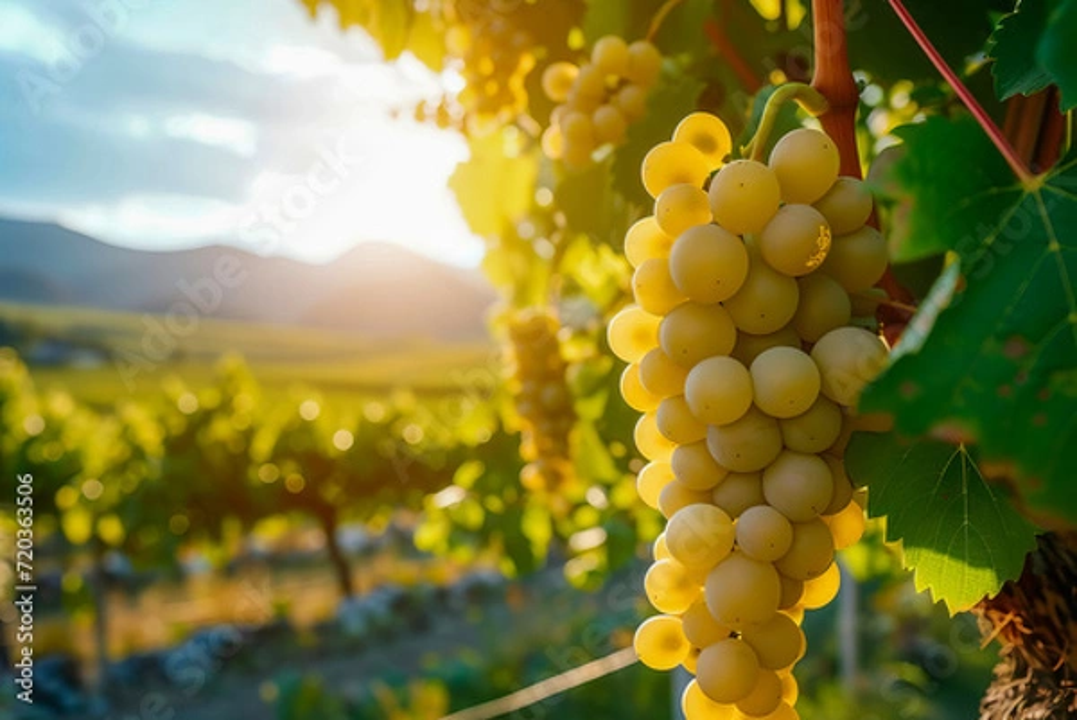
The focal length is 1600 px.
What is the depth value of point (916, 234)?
It's about 32.9cm away.
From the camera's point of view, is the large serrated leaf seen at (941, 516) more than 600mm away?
no
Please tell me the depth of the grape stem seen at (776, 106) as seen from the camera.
Roughly 37.2cm from the viewpoint.
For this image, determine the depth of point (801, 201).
Point (801, 201) sits about 37.2cm away.
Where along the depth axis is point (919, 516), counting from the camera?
The depth is 39.7cm.
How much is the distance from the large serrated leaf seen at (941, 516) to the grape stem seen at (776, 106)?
~11.1cm
